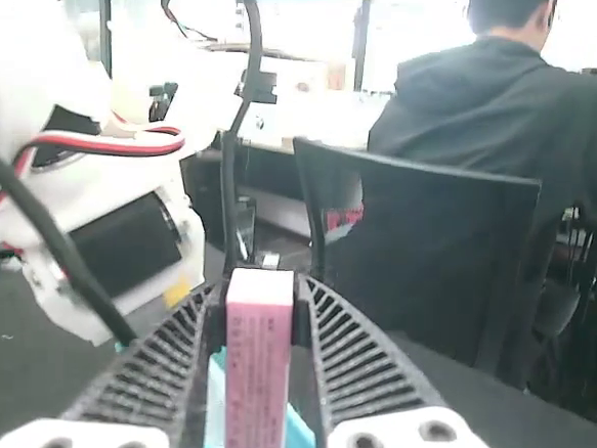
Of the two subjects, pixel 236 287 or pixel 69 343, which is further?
pixel 69 343

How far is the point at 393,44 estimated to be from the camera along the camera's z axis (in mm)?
2548

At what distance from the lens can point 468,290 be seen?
2.267 feet

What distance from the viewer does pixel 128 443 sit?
0.235ft

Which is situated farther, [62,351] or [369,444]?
[62,351]

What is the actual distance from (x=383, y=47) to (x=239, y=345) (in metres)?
2.705

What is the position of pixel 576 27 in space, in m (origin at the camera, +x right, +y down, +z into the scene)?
(1.094, -0.778, 1.844)

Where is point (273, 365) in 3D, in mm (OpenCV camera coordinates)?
(-7, 39, 127)

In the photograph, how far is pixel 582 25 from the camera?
183.2cm

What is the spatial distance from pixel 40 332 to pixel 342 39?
2636 mm

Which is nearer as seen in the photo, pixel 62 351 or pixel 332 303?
pixel 332 303

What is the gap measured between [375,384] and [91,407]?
0.051m

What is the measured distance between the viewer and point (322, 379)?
0.295 feet

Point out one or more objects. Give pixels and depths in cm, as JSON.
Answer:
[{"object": "eraser", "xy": [260, 379], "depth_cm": 12.9}]

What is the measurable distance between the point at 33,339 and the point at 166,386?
0.463m

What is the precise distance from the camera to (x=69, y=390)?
0.404m

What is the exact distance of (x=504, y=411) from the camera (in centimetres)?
40.5

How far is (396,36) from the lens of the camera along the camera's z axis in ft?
8.303
